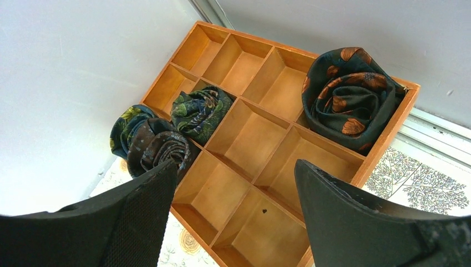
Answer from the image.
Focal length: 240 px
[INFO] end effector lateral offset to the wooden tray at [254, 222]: 2.1 centimeters right
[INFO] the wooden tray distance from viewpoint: 29.6 centimeters
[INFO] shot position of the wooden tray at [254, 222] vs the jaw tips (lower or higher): lower
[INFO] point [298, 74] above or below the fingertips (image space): above
